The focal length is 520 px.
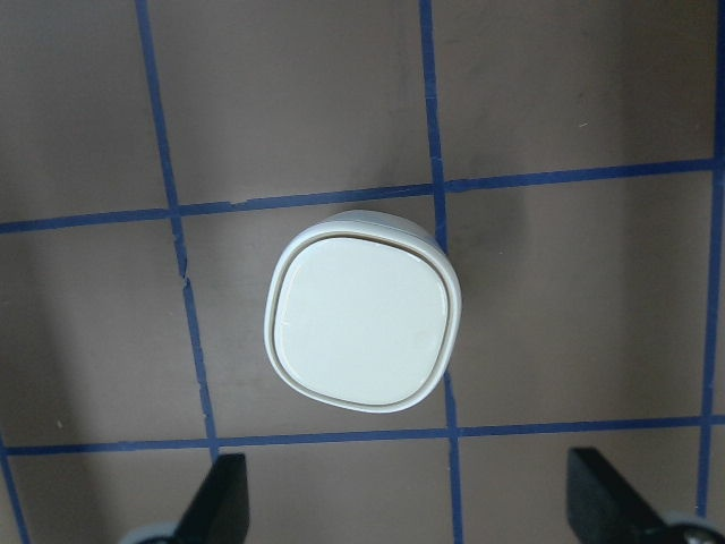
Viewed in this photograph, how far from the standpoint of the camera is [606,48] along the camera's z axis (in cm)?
42.0

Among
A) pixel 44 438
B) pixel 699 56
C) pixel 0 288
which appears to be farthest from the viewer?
pixel 44 438

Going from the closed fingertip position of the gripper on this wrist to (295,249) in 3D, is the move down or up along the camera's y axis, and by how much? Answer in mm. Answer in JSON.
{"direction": "up", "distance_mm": 72}

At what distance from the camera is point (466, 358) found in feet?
1.607

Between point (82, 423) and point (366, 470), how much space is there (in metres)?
0.299

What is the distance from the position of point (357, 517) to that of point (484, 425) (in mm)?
165

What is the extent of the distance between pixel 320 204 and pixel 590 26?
0.265m

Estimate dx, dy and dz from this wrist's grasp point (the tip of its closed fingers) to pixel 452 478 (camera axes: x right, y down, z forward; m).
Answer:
(0.072, 0.149, 0.360)

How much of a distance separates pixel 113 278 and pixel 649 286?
1.620 feet

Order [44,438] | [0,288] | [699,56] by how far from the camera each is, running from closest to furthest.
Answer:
1. [699,56]
2. [0,288]
3. [44,438]

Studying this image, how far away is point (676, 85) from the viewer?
0.422 meters

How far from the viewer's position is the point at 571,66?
42.6 centimetres

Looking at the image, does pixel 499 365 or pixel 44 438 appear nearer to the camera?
pixel 499 365

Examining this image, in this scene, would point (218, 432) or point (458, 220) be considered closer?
point (458, 220)

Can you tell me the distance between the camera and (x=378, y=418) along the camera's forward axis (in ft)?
1.676

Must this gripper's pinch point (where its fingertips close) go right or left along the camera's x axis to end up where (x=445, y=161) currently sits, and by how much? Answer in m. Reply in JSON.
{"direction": "right", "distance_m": 0.055}

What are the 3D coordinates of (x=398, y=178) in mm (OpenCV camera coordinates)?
(25, -79, 457)

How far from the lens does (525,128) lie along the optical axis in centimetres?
43.9

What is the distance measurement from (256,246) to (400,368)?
0.648ft

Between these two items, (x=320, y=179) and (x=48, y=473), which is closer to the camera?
(x=320, y=179)

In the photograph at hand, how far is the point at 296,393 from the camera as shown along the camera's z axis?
51.3cm

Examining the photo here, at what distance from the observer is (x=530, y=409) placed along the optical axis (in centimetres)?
49.6

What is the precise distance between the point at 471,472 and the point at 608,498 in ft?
1.397

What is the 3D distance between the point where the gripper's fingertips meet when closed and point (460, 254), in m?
0.324

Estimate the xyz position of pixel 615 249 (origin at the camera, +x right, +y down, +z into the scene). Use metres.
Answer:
(0.215, -0.016, 0.456)

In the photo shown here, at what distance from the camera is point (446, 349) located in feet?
1.157

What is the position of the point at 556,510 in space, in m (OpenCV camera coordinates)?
(0.186, 0.240, 0.518)
